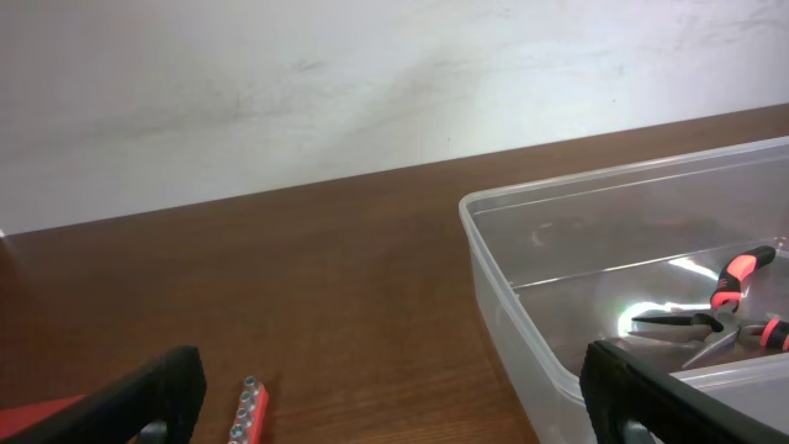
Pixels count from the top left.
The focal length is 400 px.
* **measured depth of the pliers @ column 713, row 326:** 0.284m
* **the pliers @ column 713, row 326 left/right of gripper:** Right
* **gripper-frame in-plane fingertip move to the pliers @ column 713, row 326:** Right: 0.227m, down: 0.119m
